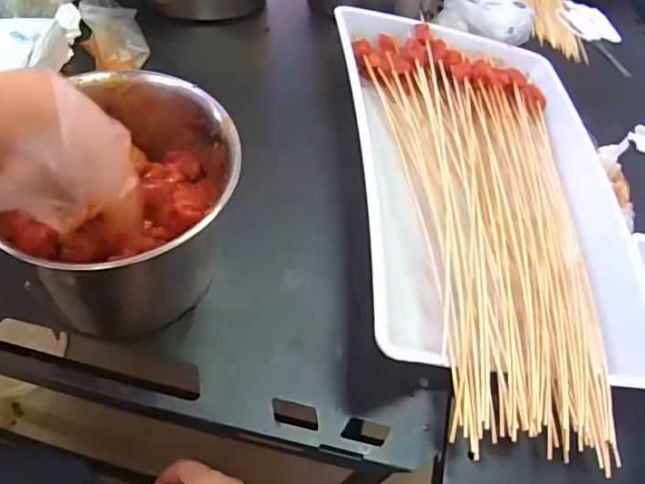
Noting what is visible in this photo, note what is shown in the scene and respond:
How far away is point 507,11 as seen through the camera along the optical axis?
24.68 inches

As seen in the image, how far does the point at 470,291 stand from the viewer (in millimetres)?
387

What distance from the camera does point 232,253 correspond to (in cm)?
41.3

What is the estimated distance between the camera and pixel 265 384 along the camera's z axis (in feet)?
1.145

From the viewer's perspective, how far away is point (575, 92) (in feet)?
2.192

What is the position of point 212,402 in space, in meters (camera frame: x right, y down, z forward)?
(-0.067, 0.100, 0.335)

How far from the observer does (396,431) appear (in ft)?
1.154

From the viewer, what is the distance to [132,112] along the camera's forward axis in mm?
359

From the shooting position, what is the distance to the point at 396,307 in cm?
39.7

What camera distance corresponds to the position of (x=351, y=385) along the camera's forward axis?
36.2 centimetres

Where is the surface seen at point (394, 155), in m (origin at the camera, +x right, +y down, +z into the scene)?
(0.065, -0.075, 0.481)

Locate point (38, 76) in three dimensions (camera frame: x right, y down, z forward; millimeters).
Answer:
(-117, -77, 216)
